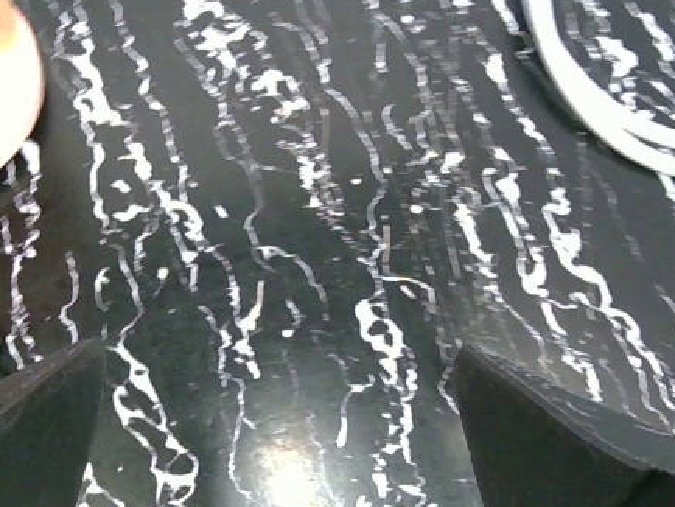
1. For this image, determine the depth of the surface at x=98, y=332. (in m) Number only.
0.365
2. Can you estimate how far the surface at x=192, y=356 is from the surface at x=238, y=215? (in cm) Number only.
10.3
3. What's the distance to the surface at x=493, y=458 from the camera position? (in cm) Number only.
12.6
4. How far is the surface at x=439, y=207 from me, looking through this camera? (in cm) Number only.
45.9
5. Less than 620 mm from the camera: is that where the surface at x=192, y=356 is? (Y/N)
Y
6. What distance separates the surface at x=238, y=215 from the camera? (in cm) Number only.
41.6
